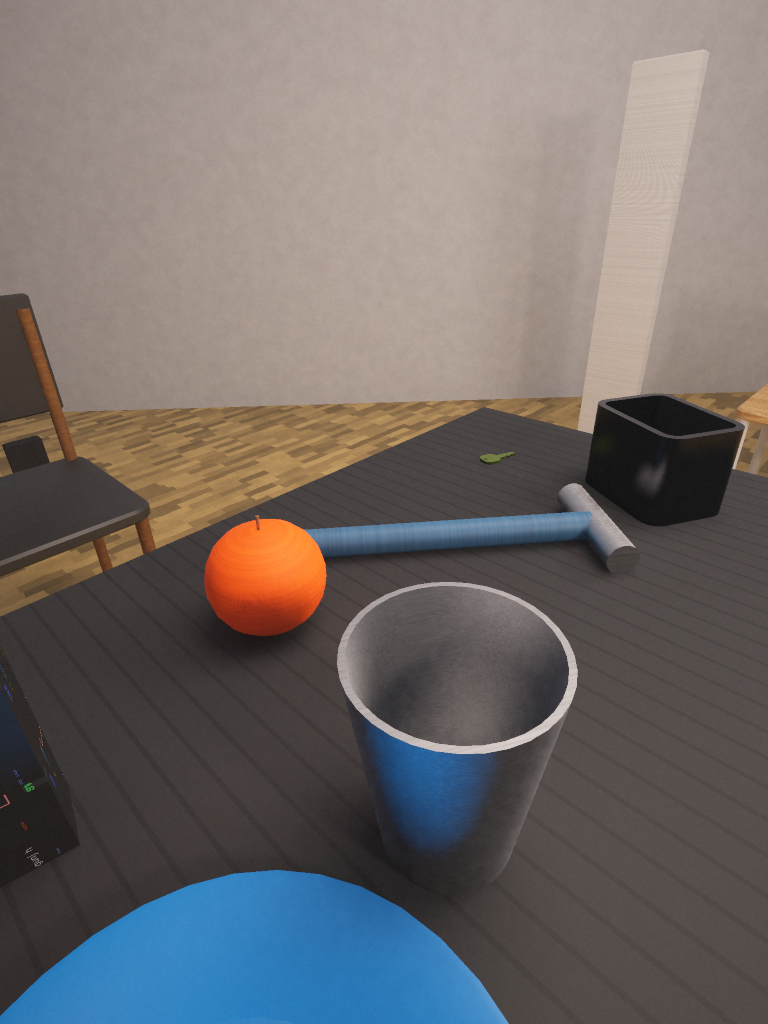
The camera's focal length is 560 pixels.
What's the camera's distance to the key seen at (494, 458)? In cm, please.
64
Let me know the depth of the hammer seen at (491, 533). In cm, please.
47
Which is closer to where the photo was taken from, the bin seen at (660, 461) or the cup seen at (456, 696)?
cup
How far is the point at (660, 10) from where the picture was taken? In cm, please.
235
